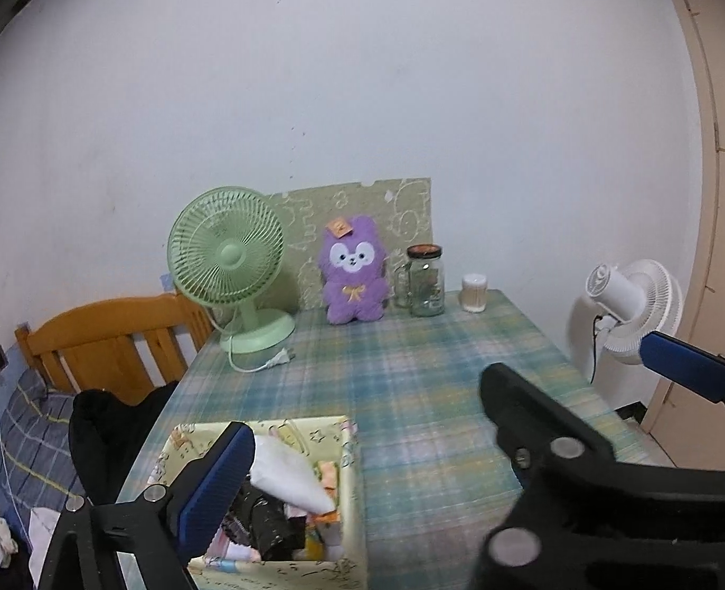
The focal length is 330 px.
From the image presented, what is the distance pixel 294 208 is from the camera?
0.702 metres

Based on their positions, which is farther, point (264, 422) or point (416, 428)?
point (416, 428)

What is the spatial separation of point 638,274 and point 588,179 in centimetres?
28.8

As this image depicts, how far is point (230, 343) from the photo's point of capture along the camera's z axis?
0.636 meters

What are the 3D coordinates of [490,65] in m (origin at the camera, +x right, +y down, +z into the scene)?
(0.286, -0.553, 0.583)

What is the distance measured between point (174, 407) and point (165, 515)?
0.516 m

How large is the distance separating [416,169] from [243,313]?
48.8 centimetres

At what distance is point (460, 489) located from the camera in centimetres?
29.2

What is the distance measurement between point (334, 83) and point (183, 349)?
0.770 metres

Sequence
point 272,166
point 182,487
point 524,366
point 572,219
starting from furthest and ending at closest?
point 572,219, point 272,166, point 524,366, point 182,487

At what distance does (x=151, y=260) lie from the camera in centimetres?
70.6

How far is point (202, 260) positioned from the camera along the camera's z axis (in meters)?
0.501

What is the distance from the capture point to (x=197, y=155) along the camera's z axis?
0.632 metres

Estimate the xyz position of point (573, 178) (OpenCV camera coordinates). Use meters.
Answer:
(0.543, -0.325, 0.687)

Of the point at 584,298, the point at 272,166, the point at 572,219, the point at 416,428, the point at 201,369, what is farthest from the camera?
the point at 584,298

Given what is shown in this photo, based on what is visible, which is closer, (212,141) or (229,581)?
(229,581)

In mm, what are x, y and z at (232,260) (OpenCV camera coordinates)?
(-217, -62, 513)

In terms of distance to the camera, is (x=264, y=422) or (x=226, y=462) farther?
(x=264, y=422)

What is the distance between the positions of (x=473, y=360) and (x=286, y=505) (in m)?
0.388

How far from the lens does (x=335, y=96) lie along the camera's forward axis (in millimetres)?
610

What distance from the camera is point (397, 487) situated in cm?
30.9

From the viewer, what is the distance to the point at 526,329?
1.920 ft

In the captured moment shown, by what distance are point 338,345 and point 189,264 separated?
31.2cm
